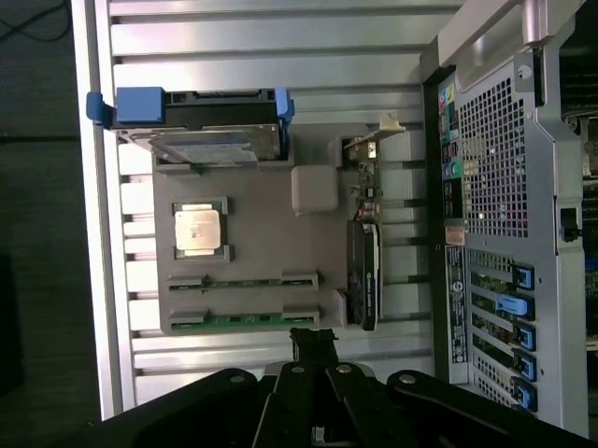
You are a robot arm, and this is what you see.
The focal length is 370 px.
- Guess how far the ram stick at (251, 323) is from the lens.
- approximately 13.9 inches
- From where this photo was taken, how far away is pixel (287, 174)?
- approximately 14.6 inches
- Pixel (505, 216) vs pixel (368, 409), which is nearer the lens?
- pixel (368, 409)
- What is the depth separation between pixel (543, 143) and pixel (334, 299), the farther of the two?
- approximately 5.9 inches
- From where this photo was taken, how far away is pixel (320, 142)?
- approximately 14.6 inches
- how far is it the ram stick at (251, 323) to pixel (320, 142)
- approximately 7.5 inches
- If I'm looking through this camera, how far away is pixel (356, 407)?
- approximately 3.4 inches
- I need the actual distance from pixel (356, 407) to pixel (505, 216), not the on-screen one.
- approximately 9.1 inches
